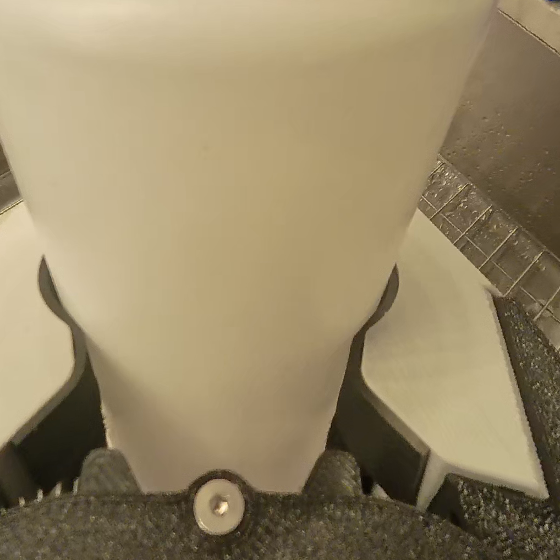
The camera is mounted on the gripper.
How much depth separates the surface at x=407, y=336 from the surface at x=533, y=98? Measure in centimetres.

26.0cm

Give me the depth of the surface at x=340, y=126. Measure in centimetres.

4.4cm

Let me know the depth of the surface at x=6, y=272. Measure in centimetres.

8.7cm

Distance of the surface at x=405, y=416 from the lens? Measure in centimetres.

7.2cm

